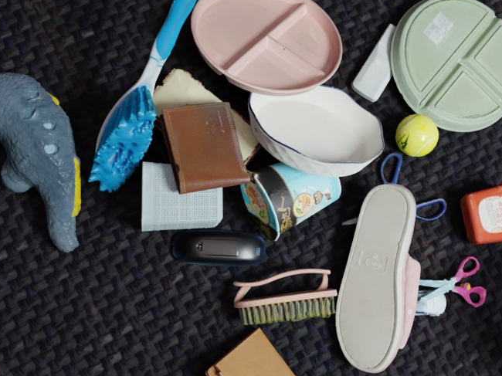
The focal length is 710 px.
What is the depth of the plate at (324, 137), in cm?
102.4
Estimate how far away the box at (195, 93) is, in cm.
103.4
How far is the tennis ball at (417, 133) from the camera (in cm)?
108.9
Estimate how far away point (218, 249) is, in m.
1.022
